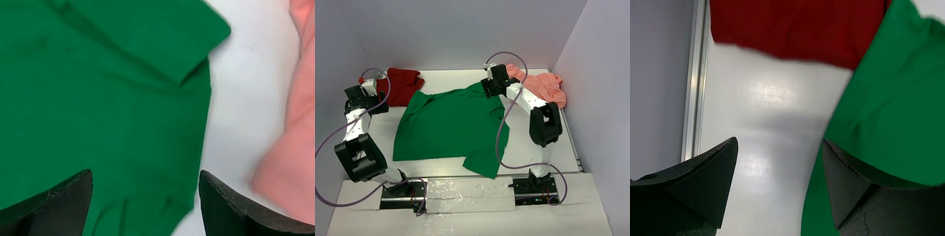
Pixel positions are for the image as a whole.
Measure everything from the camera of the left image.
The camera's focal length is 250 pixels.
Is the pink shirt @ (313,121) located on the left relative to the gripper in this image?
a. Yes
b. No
b. No
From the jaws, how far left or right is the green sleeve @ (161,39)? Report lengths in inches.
right 0.4 inches
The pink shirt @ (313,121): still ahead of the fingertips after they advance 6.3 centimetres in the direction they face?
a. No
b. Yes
b. Yes
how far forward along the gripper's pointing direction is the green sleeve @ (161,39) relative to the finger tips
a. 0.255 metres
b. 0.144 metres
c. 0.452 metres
b. 0.144 metres
